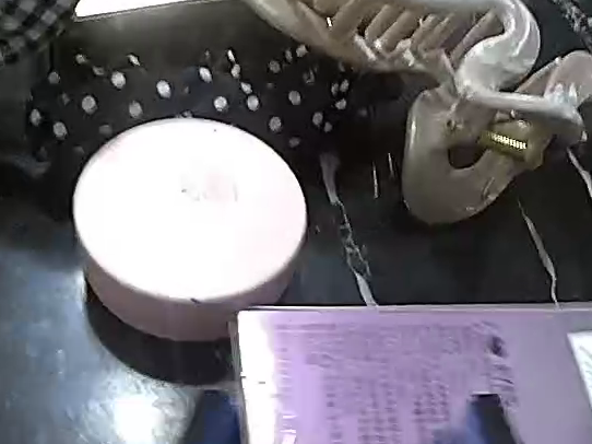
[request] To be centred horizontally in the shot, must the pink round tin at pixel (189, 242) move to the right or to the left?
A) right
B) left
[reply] A
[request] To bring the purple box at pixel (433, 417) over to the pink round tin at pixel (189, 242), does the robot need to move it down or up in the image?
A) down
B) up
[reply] B
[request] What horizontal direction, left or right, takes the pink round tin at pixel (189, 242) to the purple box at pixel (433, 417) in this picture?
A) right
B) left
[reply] A
